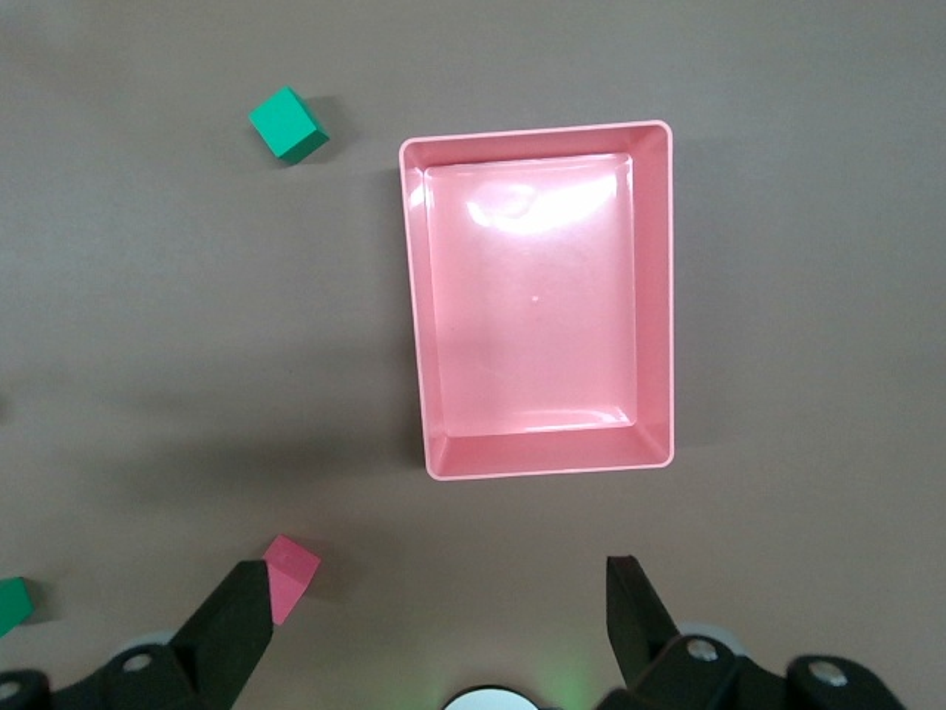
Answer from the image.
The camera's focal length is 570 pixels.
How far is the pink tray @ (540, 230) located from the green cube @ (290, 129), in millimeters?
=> 269 mm
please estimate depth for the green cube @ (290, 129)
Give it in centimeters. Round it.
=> 55 cm
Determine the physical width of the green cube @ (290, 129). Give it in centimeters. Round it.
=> 5 cm
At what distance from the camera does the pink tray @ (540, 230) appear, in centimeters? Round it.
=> 61 cm
